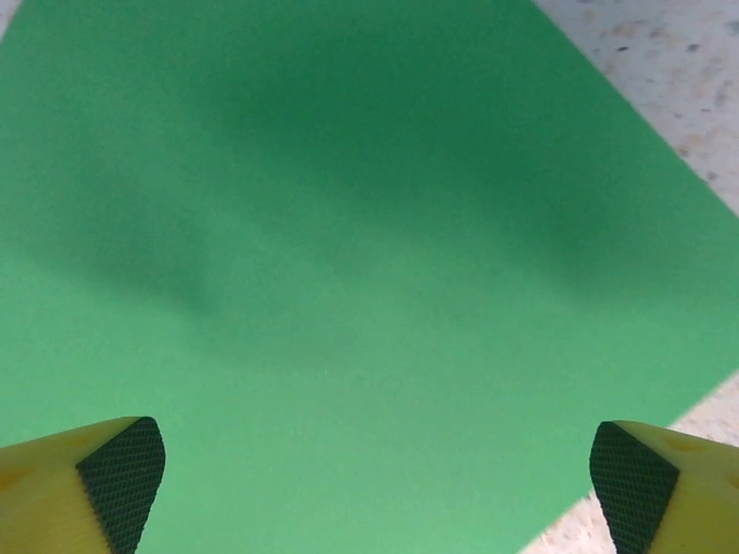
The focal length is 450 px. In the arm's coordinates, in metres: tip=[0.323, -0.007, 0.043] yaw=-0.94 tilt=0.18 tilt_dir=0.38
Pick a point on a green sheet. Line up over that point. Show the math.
Green sheet: at (373, 245)
Going straight down, the gripper lands at: (370, 364)
Error right in the image ≈ 0.001 m
Error up in the image ≈ 0.034 m
Image right, in the arm's axes = (cos(yaw), sin(yaw)) = (cos(-0.94), sin(-0.94)) = (0.590, -0.808)
Image up, in the arm's axes = (-sin(yaw), cos(yaw)) = (0.808, 0.590)
Move = error right * image right + error up * image up = 0.001 * (0.590, -0.808) + 0.034 * (0.808, 0.590) = (0.028, 0.019) m
Goal = tip + move = (0.323, -0.007) + (0.028, 0.019) = (0.351, 0.012) m
Length of the move = sqrt(0.028^2 + 0.019^2) = 0.034 m
Already lined up (within 0.02 m)? 0.034 >= 0.02, so no
